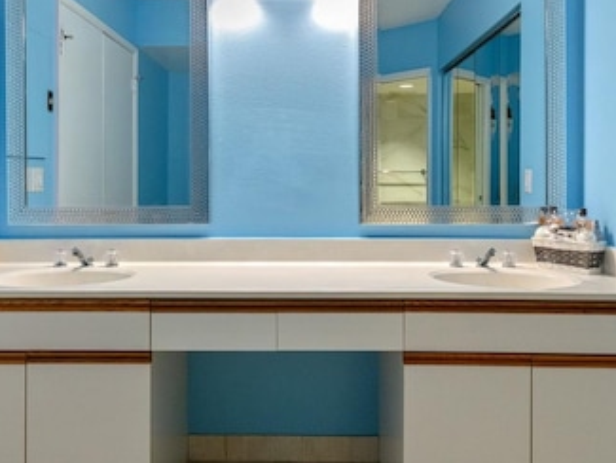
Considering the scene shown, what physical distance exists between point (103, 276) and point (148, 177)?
0.43 meters

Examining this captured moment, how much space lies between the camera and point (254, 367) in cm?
266

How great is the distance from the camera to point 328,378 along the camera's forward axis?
267cm

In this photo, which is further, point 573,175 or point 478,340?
point 573,175

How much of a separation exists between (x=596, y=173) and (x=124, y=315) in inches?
68.9

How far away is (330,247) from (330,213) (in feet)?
0.45

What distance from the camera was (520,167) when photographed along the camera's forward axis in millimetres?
2574

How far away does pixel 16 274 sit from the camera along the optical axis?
2.34 metres

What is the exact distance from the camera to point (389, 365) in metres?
2.31

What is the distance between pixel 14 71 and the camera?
252 cm

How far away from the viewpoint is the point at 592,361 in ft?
6.53

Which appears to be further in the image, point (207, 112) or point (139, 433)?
point (207, 112)

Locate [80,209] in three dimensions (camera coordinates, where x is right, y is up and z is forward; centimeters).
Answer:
(-90, 9, 259)

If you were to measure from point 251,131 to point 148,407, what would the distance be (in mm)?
1095

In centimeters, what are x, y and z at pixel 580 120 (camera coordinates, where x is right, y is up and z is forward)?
(107, 44, 258)

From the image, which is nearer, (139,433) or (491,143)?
(139,433)

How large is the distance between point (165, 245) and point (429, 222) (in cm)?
103

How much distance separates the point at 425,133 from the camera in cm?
255

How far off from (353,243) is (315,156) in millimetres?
370

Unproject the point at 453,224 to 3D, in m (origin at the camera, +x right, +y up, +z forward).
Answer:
(0.57, 0.03, 2.60)

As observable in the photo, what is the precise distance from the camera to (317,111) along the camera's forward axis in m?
2.56
